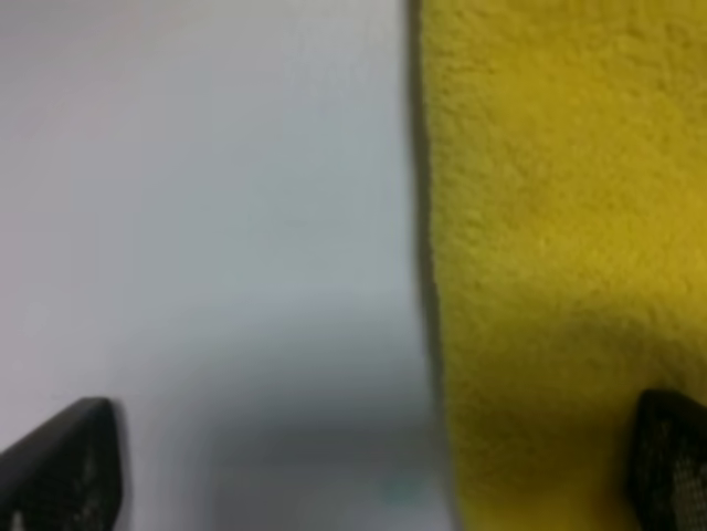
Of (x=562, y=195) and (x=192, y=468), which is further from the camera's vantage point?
(x=192, y=468)

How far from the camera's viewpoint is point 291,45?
0.336 feet

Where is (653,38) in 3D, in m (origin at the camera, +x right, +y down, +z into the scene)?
(0.043, -0.033, 0.098)

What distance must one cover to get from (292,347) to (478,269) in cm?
3.6

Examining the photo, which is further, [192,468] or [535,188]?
[192,468]

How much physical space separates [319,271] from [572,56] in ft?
0.167

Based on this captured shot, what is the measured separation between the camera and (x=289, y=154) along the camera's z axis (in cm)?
10.7

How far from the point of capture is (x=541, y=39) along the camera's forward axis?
9.8cm

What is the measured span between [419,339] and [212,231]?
39 millimetres

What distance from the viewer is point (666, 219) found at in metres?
0.104

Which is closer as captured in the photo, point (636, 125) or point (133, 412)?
point (636, 125)

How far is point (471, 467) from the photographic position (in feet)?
0.372

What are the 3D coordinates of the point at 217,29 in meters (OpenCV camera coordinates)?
(-0.021, -0.036, 0.102)

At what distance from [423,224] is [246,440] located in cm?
5.2

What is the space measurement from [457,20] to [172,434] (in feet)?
0.282

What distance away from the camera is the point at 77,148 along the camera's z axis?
0.108 metres

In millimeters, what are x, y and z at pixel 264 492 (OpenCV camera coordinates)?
(-17, 42, 127)

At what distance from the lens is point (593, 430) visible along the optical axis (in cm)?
11.0

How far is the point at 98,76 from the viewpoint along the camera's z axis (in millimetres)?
105

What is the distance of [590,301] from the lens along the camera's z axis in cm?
10.5
